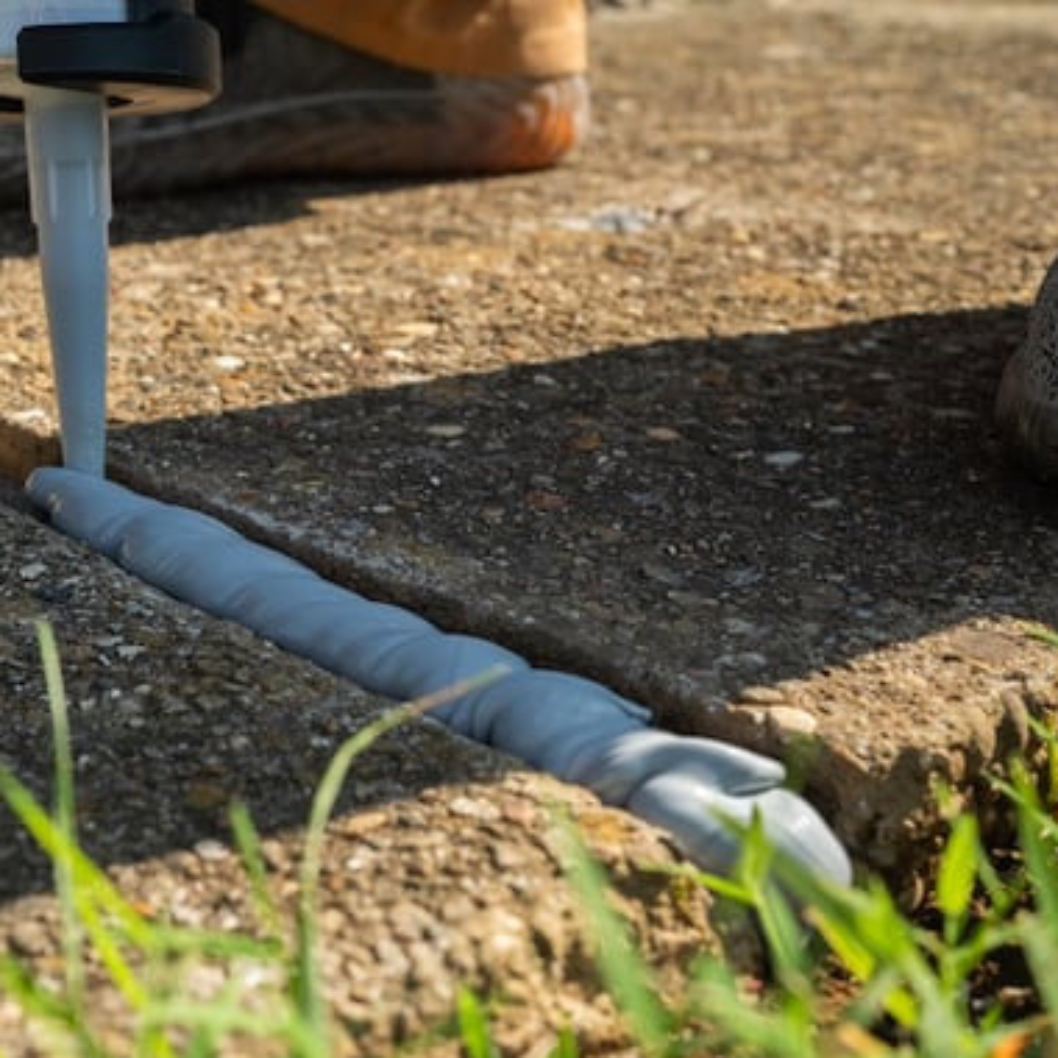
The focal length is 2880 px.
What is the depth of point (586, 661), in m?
0.67
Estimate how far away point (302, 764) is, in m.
0.62
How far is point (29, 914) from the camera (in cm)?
57.6
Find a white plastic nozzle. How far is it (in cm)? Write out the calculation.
Location: (73, 257)
Edge pixels: (65, 93), (87, 471)
Size in the image = √((87 − 65)² + (471 − 93)²) = 379 px
Physical size ≈ 9.5 cm
Depth = focal length × physical size / size in the image = 2880 × 9.5 / 379 = 72.2 cm
